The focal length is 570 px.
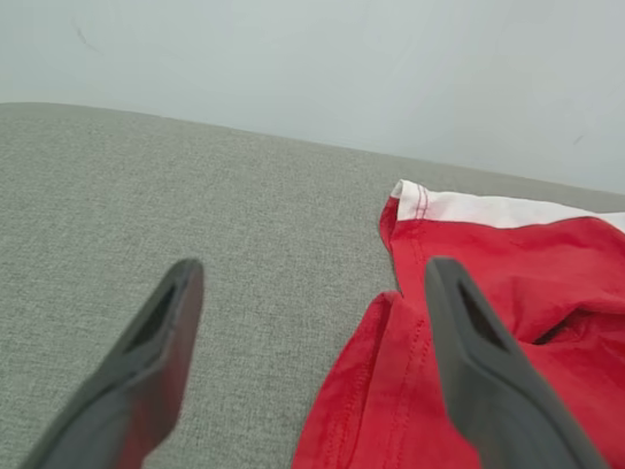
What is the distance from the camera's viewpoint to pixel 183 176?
1.196 ft

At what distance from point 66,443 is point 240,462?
14.9 centimetres

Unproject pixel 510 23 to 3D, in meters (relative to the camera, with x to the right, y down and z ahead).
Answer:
(0.200, -0.214, 0.563)

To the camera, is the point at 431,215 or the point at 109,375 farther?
the point at 431,215

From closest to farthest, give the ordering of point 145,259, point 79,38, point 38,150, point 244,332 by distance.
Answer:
1. point 244,332
2. point 145,259
3. point 38,150
4. point 79,38

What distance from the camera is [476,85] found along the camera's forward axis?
0.59 metres

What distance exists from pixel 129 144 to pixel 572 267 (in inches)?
11.77

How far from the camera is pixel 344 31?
1.873ft

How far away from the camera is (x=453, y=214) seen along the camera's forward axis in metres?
0.33

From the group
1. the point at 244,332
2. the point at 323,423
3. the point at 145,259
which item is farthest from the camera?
the point at 145,259

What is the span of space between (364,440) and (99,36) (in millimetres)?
525

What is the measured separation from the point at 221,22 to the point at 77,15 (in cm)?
15.0

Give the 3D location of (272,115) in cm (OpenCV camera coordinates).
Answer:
(-4.4, -13.2, 61.6)

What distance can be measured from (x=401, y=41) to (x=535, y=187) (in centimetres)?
21.7

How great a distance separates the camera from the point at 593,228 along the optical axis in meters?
0.32

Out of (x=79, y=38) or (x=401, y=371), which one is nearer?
(x=401, y=371)

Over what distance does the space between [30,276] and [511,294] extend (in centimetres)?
22.7

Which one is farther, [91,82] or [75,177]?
[91,82]

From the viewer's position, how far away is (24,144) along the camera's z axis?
0.38 metres

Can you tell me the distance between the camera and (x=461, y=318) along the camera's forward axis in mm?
87

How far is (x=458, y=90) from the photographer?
0.60 metres

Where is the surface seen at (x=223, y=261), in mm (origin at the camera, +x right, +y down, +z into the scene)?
(-46, 14, 290)

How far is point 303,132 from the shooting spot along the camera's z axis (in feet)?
2.05
